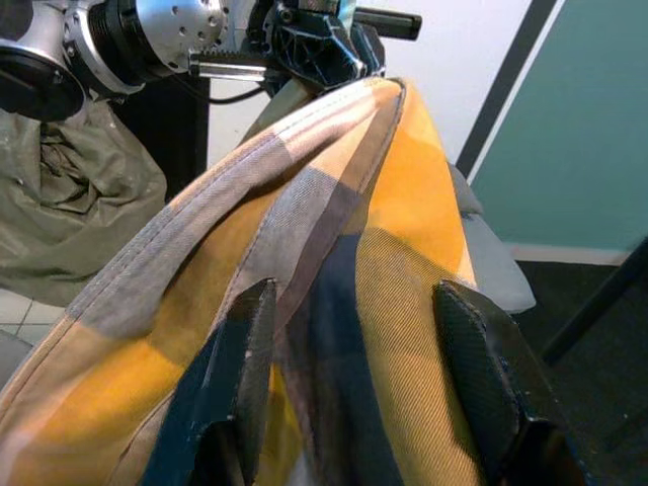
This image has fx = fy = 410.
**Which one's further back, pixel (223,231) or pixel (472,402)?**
From the camera's viewpoint, the farther of pixel (223,231) and pixel (472,402) is pixel (223,231).

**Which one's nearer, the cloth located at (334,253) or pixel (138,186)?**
Looking at the cloth located at (334,253) and pixel (138,186), the camera sits closer to the cloth located at (334,253).

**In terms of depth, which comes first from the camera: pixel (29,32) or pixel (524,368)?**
Between pixel (29,32) and pixel (524,368), the one that comes first in depth is pixel (524,368).

